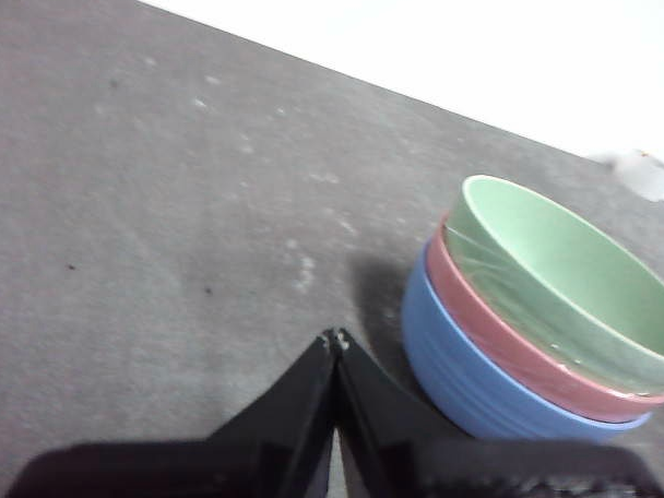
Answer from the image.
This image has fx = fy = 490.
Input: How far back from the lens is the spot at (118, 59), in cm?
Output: ~48.8 centimetres.
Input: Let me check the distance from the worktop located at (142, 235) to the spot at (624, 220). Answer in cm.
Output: ~76.8 centimetres.
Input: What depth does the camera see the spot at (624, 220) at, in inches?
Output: ~31.5 inches.
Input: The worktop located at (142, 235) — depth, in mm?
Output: ~310 millimetres.
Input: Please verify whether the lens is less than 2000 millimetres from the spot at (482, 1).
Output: Yes.
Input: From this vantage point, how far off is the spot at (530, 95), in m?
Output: ~0.914 metres.
